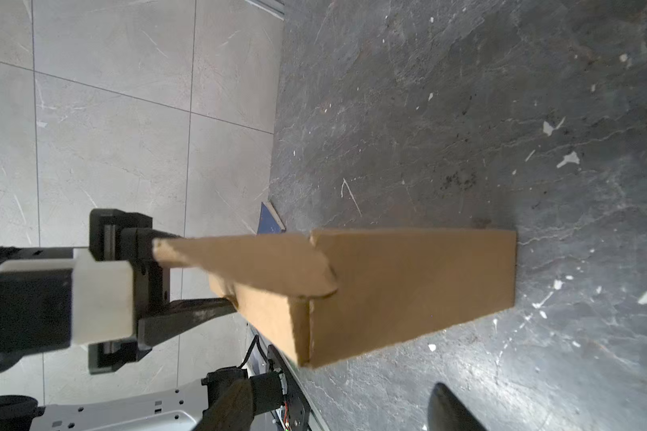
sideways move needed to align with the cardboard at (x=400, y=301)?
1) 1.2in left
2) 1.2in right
2)
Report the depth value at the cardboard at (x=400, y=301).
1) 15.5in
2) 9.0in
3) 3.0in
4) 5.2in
4)
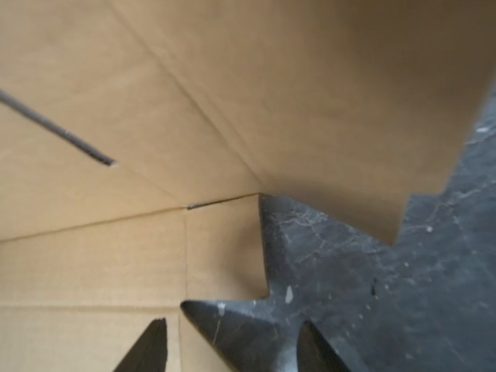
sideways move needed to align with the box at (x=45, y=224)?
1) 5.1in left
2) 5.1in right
1)
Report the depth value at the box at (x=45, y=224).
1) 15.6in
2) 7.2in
2)
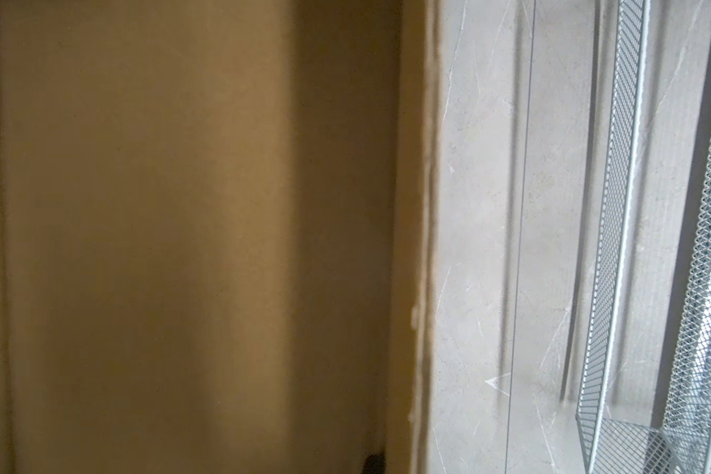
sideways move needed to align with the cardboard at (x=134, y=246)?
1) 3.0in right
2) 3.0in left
2)
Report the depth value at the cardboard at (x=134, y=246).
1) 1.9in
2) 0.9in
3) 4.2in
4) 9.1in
3)
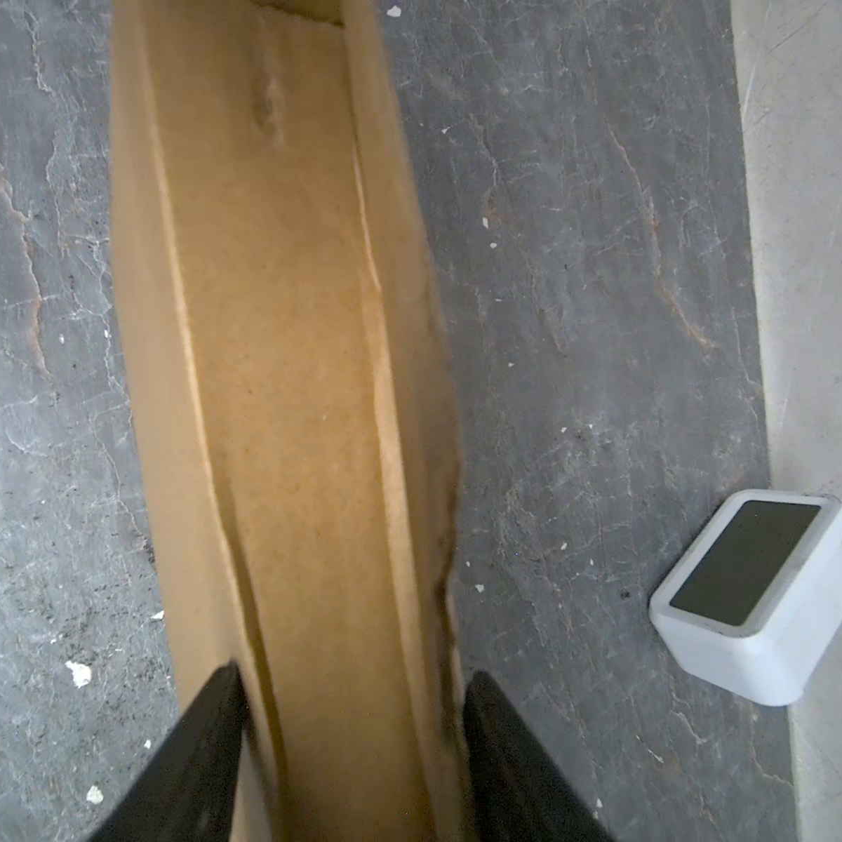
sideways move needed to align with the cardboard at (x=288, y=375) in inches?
0.4in left
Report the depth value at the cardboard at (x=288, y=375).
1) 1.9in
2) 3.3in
2)
